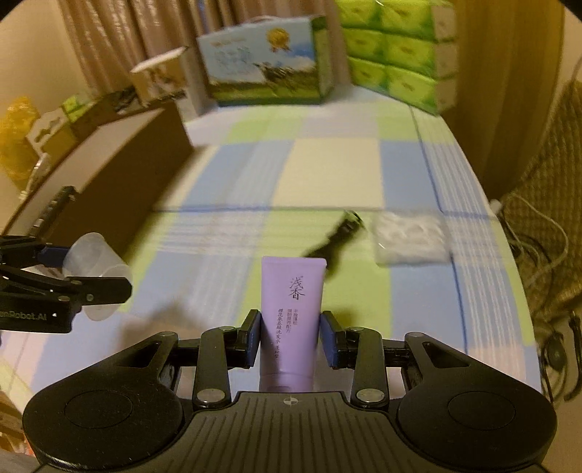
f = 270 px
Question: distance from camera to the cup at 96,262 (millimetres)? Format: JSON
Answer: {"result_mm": 170}

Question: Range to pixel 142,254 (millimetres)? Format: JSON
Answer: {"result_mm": 339}

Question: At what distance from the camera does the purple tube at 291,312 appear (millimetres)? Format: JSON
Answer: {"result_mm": 130}

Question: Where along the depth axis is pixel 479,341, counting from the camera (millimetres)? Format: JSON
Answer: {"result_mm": 201}

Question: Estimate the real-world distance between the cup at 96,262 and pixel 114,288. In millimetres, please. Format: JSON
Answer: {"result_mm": 41}

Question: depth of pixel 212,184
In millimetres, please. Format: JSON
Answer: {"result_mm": 405}

